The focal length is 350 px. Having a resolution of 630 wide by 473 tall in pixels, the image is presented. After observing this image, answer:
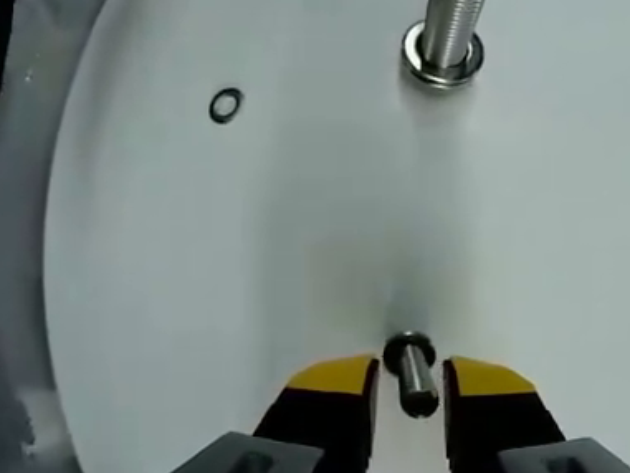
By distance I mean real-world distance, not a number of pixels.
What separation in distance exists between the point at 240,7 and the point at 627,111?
222mm

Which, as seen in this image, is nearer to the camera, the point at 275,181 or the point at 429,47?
the point at 429,47

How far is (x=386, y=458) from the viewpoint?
0.427 feet

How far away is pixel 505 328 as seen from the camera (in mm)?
125

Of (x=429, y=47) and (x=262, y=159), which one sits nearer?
(x=429, y=47)

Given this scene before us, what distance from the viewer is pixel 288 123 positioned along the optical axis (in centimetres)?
15.2

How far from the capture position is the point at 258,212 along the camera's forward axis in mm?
151

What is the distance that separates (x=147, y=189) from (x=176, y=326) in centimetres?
6.8

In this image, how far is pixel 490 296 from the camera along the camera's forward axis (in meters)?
0.128

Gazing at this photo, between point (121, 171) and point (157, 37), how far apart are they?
86 millimetres

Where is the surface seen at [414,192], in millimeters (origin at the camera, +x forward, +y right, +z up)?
(138, 40, 18)

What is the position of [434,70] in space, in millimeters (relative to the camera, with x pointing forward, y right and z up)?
(126, 46, 68)

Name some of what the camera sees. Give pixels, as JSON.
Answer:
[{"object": "small bolt", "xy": [414, 372]}]

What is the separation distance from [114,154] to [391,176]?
0.502ft

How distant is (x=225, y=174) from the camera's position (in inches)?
6.15

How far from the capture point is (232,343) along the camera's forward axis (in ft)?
0.488

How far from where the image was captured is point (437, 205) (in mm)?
135

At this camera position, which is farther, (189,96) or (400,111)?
(189,96)
